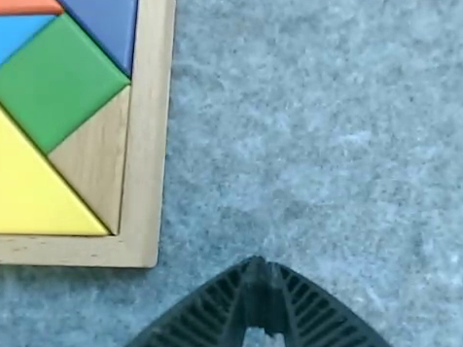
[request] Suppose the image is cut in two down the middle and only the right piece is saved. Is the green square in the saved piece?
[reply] no
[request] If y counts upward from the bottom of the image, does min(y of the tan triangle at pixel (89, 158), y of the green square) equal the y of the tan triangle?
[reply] yes
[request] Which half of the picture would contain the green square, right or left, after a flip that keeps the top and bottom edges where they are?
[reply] right
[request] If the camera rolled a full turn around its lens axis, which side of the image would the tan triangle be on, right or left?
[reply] left
